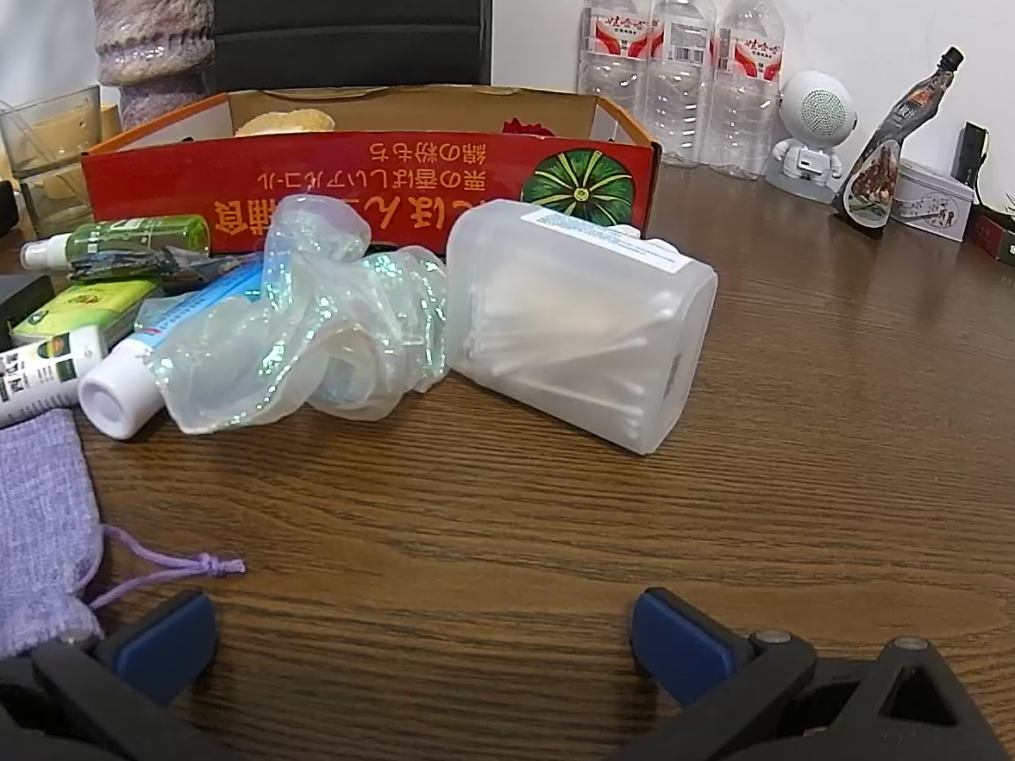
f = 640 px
Edge to edge, how wide is the translucent white container at (585, 321)? [inches] Tell me briefly. Approximately 3.4 inches.
The purple vase at (154, 9) or the translucent white container at (585, 321): which one is nearer the camera? Tell me briefly. Going with the translucent white container.
